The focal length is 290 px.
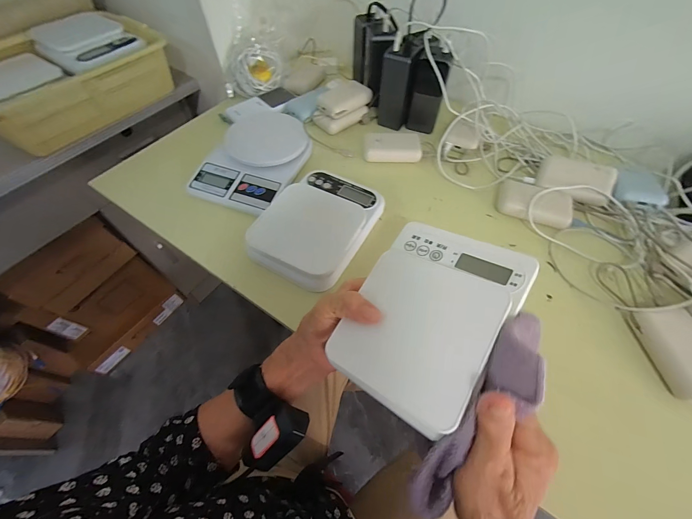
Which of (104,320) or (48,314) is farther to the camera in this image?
(104,320)

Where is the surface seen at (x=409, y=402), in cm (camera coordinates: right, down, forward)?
(4.9, 11.2, 22.9)

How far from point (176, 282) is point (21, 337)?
43.1 cm

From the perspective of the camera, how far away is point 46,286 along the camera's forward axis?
2.505 feet

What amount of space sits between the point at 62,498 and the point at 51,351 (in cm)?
102.9

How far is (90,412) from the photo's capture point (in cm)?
103.1

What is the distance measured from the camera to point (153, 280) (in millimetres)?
1072

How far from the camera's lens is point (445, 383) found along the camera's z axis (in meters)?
0.22

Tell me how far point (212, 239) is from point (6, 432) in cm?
82.3

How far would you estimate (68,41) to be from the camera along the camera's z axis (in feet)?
1.93

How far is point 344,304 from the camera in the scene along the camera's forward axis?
10.59 inches

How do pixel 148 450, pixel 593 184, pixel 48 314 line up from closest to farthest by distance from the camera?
pixel 148 450 < pixel 593 184 < pixel 48 314

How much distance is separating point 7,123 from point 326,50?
0.65 m

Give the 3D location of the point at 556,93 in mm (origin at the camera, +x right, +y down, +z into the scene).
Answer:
(432, -340, 602)

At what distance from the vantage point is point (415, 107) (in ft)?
1.79

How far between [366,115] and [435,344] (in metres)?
0.50

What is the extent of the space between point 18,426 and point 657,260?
5.140ft

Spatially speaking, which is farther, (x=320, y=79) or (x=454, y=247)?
(x=320, y=79)

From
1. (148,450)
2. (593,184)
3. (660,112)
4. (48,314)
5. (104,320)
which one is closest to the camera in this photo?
(148,450)

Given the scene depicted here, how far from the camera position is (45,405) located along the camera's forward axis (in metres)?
0.94

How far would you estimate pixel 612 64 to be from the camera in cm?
54.5

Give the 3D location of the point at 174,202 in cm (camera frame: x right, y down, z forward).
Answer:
(-40.6, -13.5, 69.2)

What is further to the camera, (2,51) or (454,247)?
(2,51)
